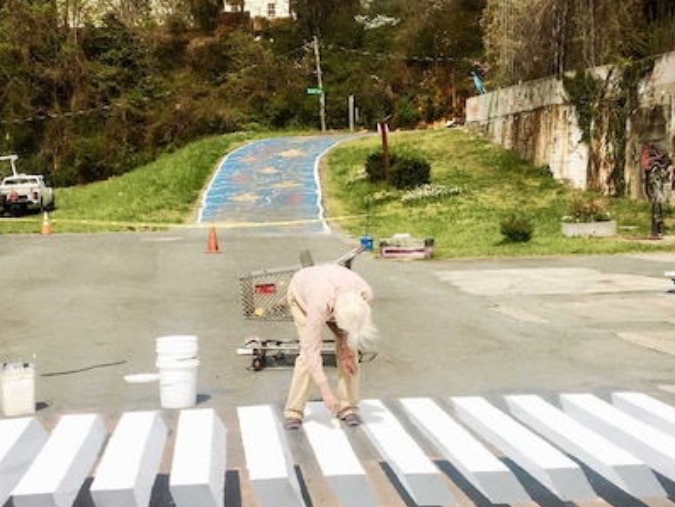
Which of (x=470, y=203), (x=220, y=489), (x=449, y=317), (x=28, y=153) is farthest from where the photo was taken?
(x=28, y=153)

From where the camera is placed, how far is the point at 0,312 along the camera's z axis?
15598 mm

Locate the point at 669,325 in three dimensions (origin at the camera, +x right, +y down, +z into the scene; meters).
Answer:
(4.66, 1.01, 13.32)

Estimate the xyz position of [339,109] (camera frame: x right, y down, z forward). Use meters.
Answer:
(0.15, -9.47, 63.56)

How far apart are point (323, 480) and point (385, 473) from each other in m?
0.46

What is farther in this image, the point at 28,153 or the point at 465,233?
the point at 28,153

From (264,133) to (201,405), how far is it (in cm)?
5098

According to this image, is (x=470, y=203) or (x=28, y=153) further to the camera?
(x=28, y=153)

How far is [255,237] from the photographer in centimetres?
2945

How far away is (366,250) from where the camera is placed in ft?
82.8

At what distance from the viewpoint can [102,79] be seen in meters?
62.5

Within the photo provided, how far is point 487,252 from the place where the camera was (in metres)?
24.2

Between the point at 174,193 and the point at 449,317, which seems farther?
the point at 174,193

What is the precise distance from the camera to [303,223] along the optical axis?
33.9m

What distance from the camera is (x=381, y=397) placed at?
30.0ft

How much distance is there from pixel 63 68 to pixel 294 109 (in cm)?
1492

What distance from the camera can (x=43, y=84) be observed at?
207 feet

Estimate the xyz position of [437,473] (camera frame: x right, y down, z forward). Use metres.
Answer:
(0.62, 1.35, 5.91)

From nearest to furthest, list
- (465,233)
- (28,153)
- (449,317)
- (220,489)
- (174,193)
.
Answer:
1. (220,489)
2. (449,317)
3. (465,233)
4. (174,193)
5. (28,153)

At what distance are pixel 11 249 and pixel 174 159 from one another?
26196mm

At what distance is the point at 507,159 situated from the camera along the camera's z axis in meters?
42.7

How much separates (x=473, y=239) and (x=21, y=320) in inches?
600

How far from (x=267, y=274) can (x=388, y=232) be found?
1952 cm
